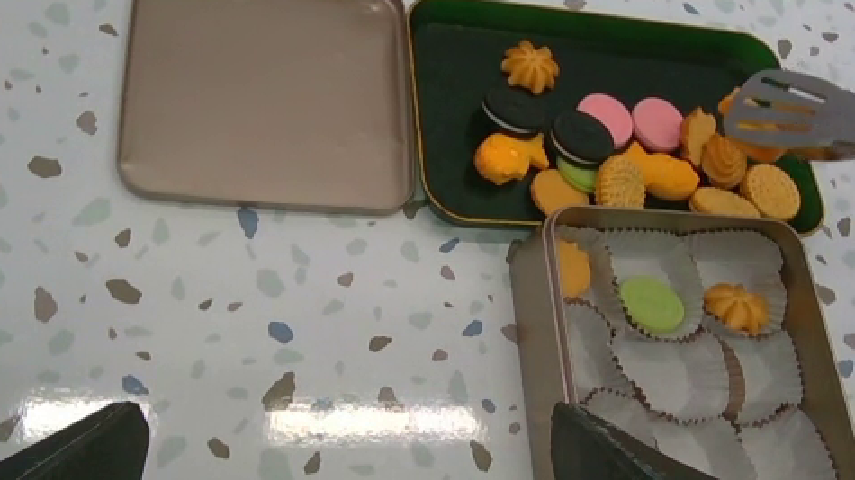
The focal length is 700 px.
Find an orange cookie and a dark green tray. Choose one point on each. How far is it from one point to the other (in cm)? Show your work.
Orange cookie: pixel (771, 189), depth ≈ 52.0 cm
Dark green tray: pixel (621, 58), depth ≈ 55.2 cm
Gap in the image plane ≈ 14.8 cm
Depth gap = 55.2 - 52.0 = 3.2 cm
Straight-line distance = √(gap in the image plane² + depth gap²) = √(14.8² + 3.2²) = 15.1 cm
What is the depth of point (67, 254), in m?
0.400
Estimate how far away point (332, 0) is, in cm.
50.5
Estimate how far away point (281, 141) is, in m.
0.456
